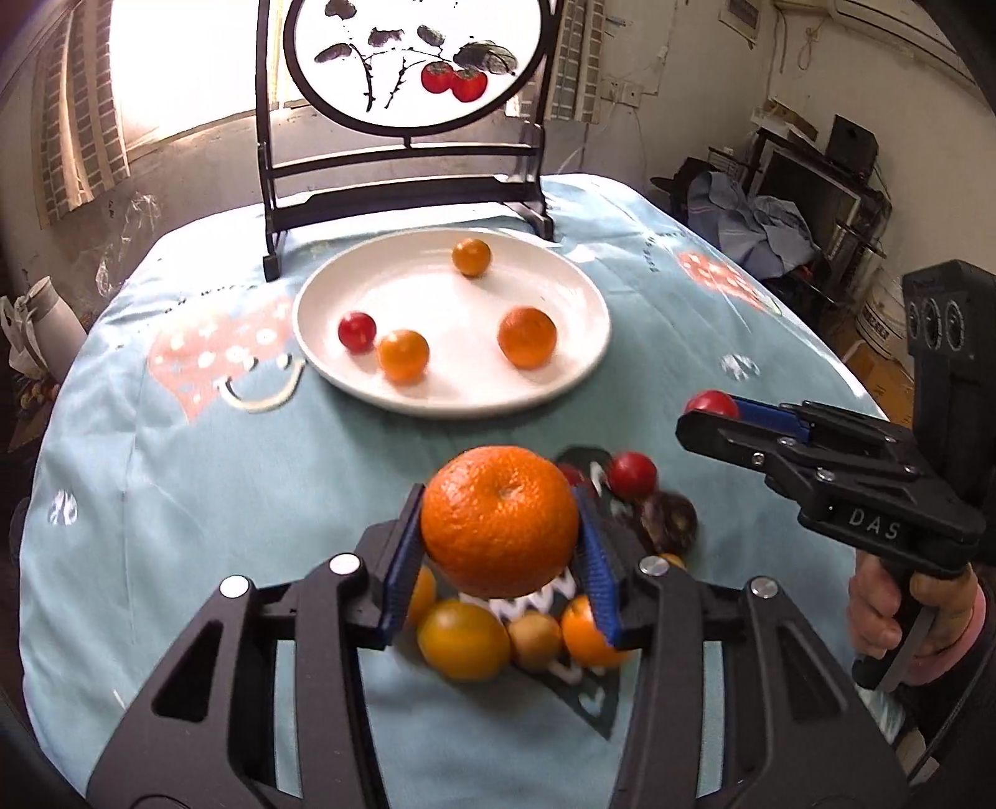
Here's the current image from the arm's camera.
Out of the red tomato near 358,330 and the small orange fruit near 527,332, which is bigger in real life?
1. the red tomato
2. the small orange fruit
2
Moving the red tomato near 358,330 horizontally to reach the small orange fruit near 527,332: right or left?
1. right
2. left
1
Toward the white plate near 403,279, how far does the red tomato near 358,330 need to go in each camera direction: left/right, up/down, forward/back?
1. 1 cm to the right, 6 cm up, 9 cm forward
2. 1 cm to the right, 6 cm down, 9 cm forward
1
